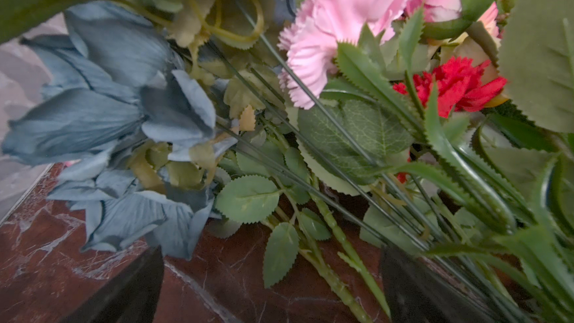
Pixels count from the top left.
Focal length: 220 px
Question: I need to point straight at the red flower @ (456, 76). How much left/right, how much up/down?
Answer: Right 8.7 cm; up 6.3 cm.

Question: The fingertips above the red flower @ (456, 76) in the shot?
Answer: No.

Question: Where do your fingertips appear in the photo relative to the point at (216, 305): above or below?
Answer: Above.

